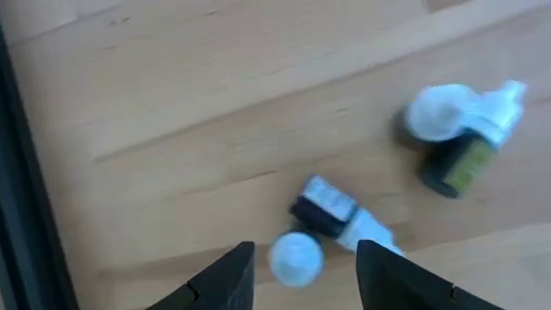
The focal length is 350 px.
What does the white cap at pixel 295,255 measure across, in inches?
It measures about 0.7in.
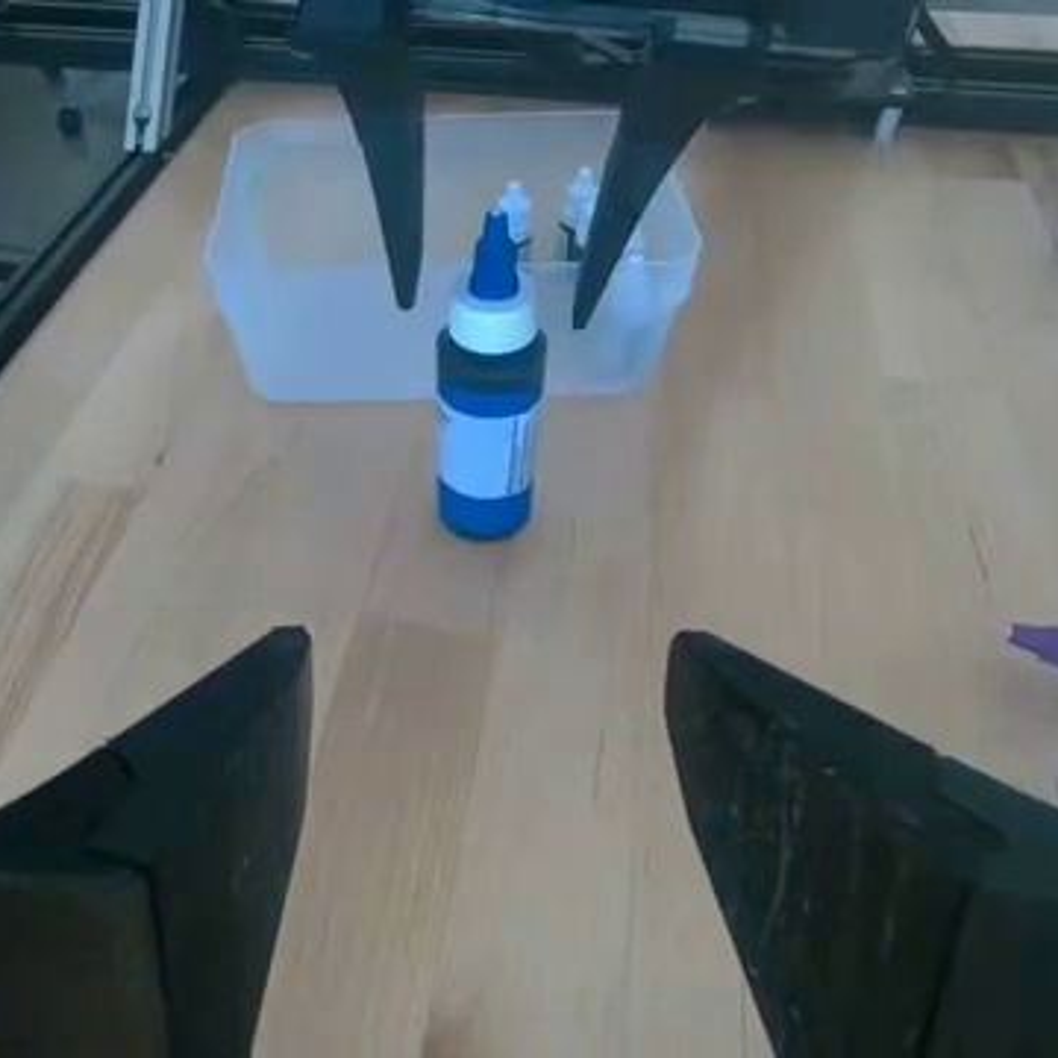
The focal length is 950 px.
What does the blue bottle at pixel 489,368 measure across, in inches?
It measures about 1.3in.
